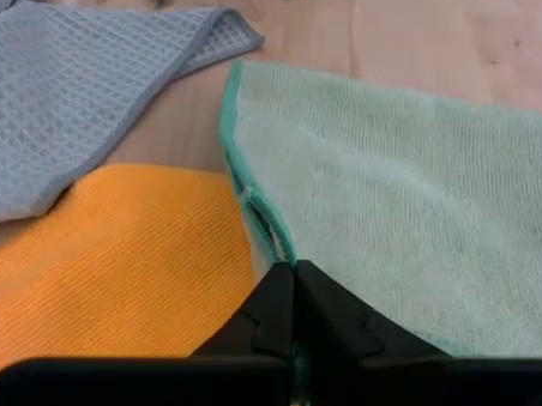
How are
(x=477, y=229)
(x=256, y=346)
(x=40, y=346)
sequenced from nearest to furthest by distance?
(x=256, y=346) < (x=40, y=346) < (x=477, y=229)

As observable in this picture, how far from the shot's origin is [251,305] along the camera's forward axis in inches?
2.99

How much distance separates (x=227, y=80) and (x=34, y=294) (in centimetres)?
14.5

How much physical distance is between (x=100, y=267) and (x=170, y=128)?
0.310 feet

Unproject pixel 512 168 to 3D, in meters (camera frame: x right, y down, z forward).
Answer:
(0.123, -0.018, 0.203)

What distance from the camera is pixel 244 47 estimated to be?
0.261m

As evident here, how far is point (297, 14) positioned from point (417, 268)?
0.212m

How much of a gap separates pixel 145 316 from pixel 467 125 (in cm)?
18.9

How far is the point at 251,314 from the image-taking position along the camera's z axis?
72 millimetres

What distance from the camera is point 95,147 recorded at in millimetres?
201

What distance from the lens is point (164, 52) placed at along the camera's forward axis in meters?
0.244

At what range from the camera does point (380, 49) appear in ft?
0.913

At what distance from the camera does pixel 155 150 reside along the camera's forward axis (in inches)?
8.31

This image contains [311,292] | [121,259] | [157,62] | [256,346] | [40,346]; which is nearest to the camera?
[256,346]

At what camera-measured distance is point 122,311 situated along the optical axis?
150 mm

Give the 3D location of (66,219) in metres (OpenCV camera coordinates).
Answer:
(-0.094, 0.008, 0.174)

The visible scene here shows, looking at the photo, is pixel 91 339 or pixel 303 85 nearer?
pixel 91 339

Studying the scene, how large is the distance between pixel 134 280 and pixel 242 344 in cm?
11.0

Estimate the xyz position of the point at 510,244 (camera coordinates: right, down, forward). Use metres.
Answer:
(0.110, 0.019, 0.183)

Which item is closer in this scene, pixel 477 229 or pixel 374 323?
pixel 374 323

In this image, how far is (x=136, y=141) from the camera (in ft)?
0.697

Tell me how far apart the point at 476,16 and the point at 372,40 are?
0.099 metres

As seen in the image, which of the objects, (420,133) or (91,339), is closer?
(91,339)
